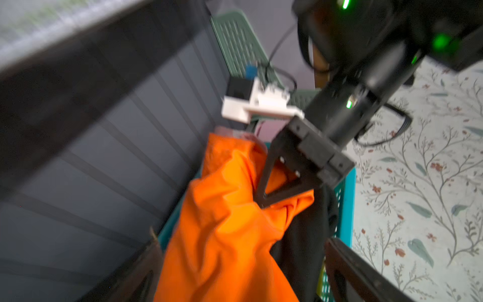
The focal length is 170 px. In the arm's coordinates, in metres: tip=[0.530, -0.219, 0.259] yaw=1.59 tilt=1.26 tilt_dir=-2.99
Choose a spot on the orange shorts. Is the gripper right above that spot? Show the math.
Orange shorts: at (230, 222)
Going straight down, the gripper lands at: (272, 270)
Error right in the picture ≈ -0.031 m
Error up in the picture ≈ 0.037 m
Picture right, in the arm's axes = (cos(yaw), sin(yaw)) = (cos(1.59), sin(1.59)) = (-0.019, 1.000)
Picture up, in the arm's axes = (-sin(yaw), cos(yaw)) = (-1.000, -0.019)
Move = error right × picture right + error up × picture up = -0.031 × (-0.019, 1.000) + 0.037 × (-1.000, -0.019) = (-0.036, -0.032) m
New position = tip + move = (0.530, -0.219) + (-0.036, -0.032) = (0.494, -0.251) m
Distance to move = √((-0.036)² + (-0.032)²) = 0.048 m
Lined up (within 0.02 m)? 0.048 ≥ 0.02, so no
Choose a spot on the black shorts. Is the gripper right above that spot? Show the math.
Black shorts: at (303, 235)
Going straight down, the gripper lands at: (272, 270)
Error right in the picture ≈ 0.028 m
Error up in the picture ≈ 0.033 m
Picture right, in the arm's axes = (cos(yaw), sin(yaw)) = (cos(1.59), sin(1.59)) = (-0.019, 1.000)
Picture up, in the arm's axes = (-sin(yaw), cos(yaw)) = (-1.000, -0.019)
Move = error right × picture right + error up × picture up = 0.028 × (-0.019, 1.000) + 0.033 × (-1.000, -0.019) = (-0.034, 0.027) m
New position = tip + move = (0.530, -0.219) + (-0.034, 0.027) = (0.496, -0.192) m
Distance to move = √((-0.034)² + 0.027²) = 0.043 m
Lined up (within 0.02 m)? 0.043 ≥ 0.02, so no
